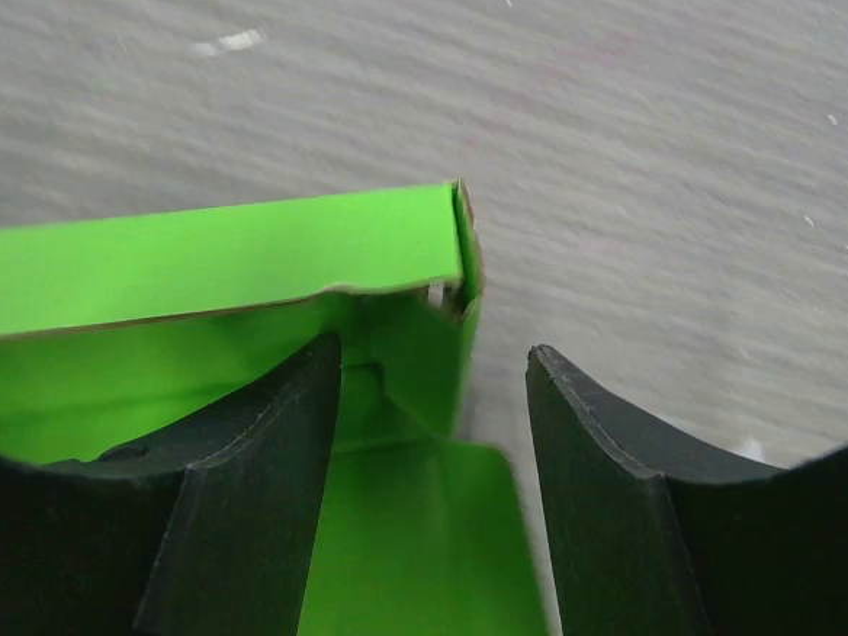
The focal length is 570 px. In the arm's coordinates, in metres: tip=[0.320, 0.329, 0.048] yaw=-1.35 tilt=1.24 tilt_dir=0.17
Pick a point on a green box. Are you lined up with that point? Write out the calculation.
Green box: pixel (180, 279)
Spot straight below the gripper: (431, 355)
Offset right in the image ≈ -0.048 m
Offset up in the image ≈ -0.004 m
Image right, in the arm's axes = (cos(yaw), sin(yaw)) = (cos(-1.35), sin(-1.35)) = (0.219, -0.976)
Image up, in the arm's axes = (-sin(yaw), cos(yaw)) = (0.976, 0.219)
Move = offset right × image right + offset up × image up = -0.048 × (0.219, -0.976) + (-0.004) × (0.976, 0.219) = (-0.014, 0.046) m
Target = tip + move = (0.320, 0.329) + (-0.014, 0.046) = (0.306, 0.375) m
Length of the move = √((-0.014)² + 0.046²) = 0.048 m
Lined up (within 0.02 m)? 0.048 ≥ 0.02, so no
